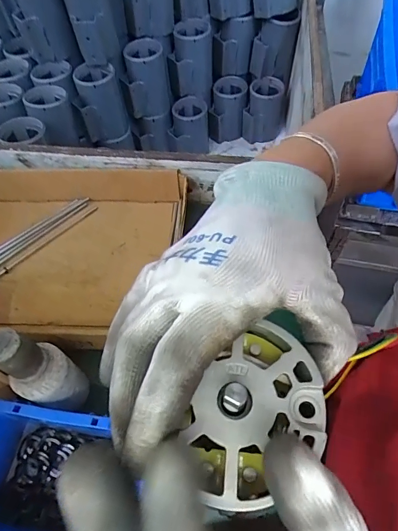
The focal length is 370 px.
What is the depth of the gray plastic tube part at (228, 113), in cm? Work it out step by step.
Endpoints: (232, 76), (221, 143)
Actual size ≈ 17.0 cm
Size in the image = √((232 − 221)² + (143 − 76)²) = 68 px
Depth = focal length × actual size / size in the image = 370 × 17.0 / 68 = 92.5 cm
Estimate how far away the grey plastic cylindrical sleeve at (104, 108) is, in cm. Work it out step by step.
Endpoints: (85, 63), (107, 142)
Actual size ≈ 17.0 cm
Size in the image = √((107 − 85)² + (142 − 63)²) = 82 px
Depth = focal length × actual size / size in the image = 370 × 17.0 / 82 = 76.7 cm
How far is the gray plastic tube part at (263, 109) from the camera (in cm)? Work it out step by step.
Endpoints: (269, 76), (259, 143)
Actual size ≈ 16.6 cm
Size in the image = √((269 − 259)² + (143 − 76)²) = 68 px
Depth = focal length × actual size / size in the image = 370 × 16.6 / 68 = 90.3 cm
